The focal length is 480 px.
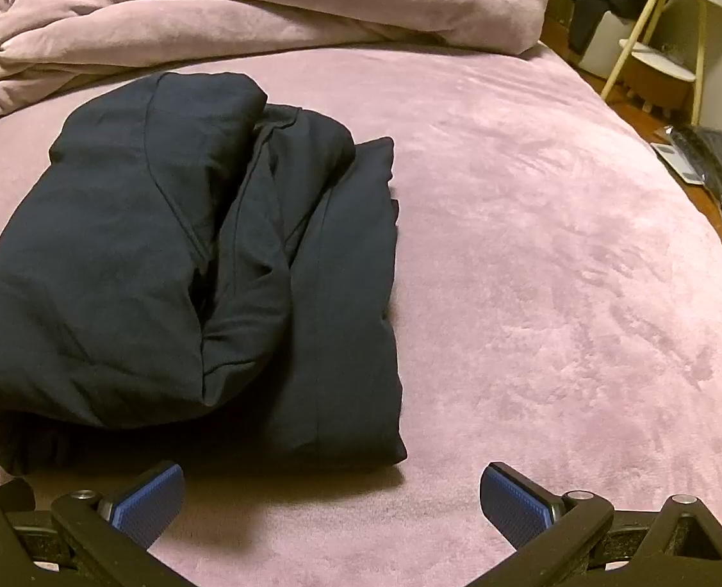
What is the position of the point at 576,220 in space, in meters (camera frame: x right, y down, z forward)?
(0.212, -0.076, 0.434)

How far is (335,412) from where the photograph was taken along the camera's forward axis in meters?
0.24

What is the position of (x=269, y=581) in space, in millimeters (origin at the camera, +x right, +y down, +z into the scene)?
(-49, 156, 222)

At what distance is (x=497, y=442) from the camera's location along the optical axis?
278 millimetres

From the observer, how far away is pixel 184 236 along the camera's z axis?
23.3 centimetres

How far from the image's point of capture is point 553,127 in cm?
56.4

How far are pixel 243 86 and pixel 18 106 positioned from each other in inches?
26.78

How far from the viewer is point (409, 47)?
73.3 cm

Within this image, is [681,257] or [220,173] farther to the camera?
[681,257]

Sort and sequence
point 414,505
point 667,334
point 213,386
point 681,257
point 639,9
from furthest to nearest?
point 639,9 > point 681,257 > point 667,334 > point 414,505 > point 213,386

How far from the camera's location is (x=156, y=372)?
18.5 centimetres

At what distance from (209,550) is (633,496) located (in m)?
0.26

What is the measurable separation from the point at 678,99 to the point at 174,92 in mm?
2344

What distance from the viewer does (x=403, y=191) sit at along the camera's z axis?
0.45 metres

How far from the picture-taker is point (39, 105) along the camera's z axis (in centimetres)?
67.3

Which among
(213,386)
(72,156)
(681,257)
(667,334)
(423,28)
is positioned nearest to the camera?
(213,386)

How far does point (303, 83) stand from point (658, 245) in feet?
1.63

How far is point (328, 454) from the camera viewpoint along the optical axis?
0.782 ft

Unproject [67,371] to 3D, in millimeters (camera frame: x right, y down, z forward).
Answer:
(-138, 33, 192)

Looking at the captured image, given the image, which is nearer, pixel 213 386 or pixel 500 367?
pixel 213 386

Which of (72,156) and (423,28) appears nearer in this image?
(72,156)

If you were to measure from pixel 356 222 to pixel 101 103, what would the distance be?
24.2 cm

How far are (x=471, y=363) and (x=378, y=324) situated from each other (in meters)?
0.10
